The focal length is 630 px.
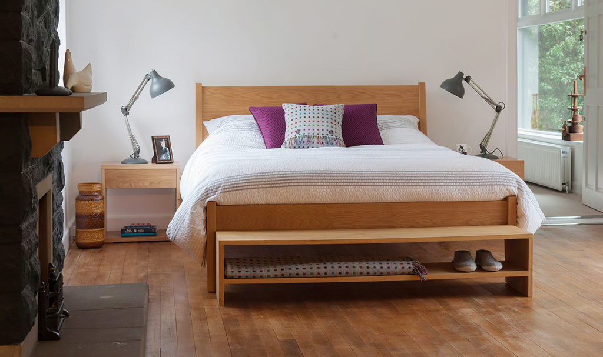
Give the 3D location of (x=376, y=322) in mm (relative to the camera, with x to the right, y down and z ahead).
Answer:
(312, 600, 2635)

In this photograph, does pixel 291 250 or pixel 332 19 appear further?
pixel 332 19

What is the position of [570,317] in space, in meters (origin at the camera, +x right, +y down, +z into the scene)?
(1.14, 0.59, 2.68)

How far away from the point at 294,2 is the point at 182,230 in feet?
7.85

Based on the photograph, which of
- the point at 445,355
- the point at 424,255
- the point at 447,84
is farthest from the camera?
the point at 447,84

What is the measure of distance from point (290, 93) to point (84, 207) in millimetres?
1675

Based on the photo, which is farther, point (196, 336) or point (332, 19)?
point (332, 19)

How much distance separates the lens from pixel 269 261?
3.00 metres

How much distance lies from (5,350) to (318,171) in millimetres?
1627

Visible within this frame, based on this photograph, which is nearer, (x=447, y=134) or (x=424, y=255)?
(x=424, y=255)

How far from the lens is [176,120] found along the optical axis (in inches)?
183

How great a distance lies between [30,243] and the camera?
1958mm

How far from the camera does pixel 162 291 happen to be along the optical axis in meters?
3.11

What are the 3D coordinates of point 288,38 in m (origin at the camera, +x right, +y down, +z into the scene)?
(-0.10, -1.06, 4.77)

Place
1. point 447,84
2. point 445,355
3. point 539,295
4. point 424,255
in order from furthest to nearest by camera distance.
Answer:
point 447,84 > point 424,255 > point 539,295 > point 445,355

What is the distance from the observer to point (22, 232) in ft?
6.05

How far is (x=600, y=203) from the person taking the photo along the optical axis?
16.6 feet

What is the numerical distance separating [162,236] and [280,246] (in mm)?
832

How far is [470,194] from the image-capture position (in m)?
3.14

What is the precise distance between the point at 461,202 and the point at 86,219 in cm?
237

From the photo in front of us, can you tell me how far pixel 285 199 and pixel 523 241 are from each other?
1.15 meters

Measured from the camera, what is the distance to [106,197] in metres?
4.52

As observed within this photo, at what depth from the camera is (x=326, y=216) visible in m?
3.05
